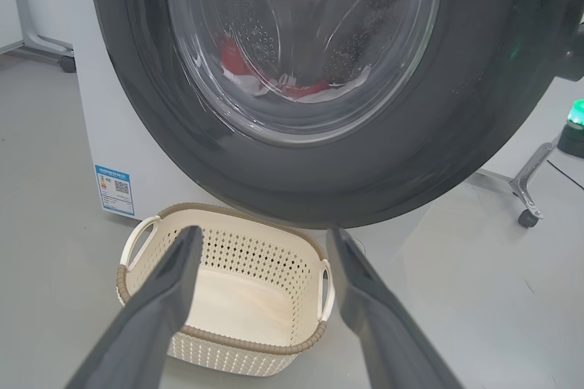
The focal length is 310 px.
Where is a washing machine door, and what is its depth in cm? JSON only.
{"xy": [468, 119], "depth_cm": 26.5}
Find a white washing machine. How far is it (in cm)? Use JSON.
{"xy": [117, 119], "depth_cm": 50.9}
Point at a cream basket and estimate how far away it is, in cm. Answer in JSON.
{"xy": [218, 344], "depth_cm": 38.4}
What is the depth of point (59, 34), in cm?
108.2
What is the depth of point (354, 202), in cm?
34.8
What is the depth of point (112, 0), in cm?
37.5
